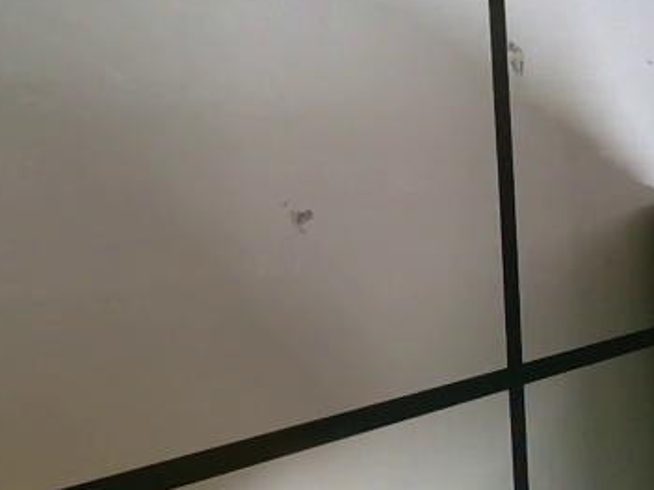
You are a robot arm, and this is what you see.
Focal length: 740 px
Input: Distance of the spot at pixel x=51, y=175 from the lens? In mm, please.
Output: Approximately 88 millimeters
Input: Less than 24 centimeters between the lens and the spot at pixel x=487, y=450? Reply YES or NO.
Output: YES
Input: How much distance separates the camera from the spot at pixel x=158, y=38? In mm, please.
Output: Approximately 95 millimeters
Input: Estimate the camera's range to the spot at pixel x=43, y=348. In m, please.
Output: Approximately 0.087 meters
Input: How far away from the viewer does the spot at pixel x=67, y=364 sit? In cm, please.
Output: Approximately 8.8 centimeters
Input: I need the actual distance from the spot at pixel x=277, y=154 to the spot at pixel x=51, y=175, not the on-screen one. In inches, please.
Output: Approximately 1.2 inches
